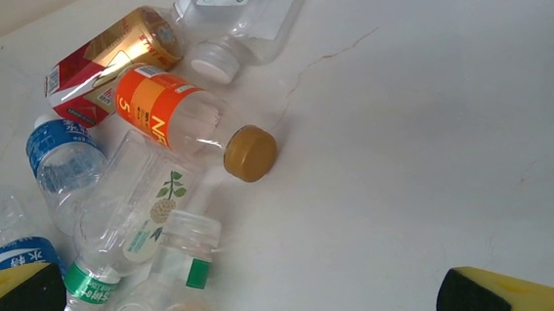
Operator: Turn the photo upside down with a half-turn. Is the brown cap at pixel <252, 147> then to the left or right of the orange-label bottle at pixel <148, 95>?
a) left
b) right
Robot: a) left
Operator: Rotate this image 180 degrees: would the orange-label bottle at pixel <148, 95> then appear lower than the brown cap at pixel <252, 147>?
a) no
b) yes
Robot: b) yes
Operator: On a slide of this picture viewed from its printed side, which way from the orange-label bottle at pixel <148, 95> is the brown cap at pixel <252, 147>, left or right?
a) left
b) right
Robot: b) right
